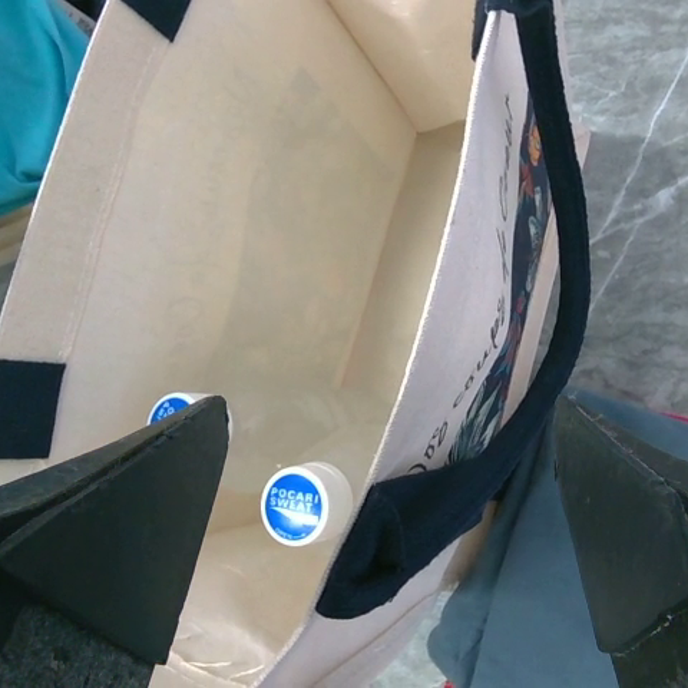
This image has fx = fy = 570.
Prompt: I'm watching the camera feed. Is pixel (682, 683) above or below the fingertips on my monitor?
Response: Below.

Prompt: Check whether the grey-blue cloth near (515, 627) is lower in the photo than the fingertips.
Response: Yes.

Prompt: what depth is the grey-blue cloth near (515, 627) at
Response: 0.331 m.

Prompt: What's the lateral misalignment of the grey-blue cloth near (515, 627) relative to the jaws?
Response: 0.069 m to the right.

